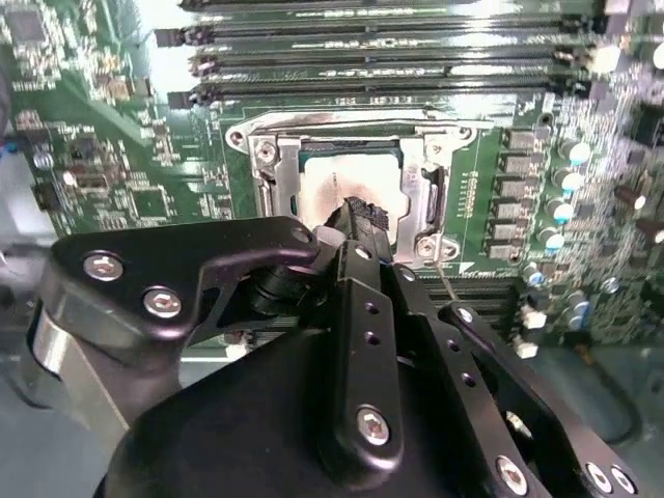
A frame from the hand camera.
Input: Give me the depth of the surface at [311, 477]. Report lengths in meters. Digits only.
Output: 0.058
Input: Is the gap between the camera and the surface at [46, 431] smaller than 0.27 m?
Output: Yes.
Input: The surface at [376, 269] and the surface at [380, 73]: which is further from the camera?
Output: surface at [380, 73]
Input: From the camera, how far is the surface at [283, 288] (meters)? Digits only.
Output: 0.107
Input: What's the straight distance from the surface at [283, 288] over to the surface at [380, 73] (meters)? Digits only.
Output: 0.096
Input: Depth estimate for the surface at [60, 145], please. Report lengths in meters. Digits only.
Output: 0.176
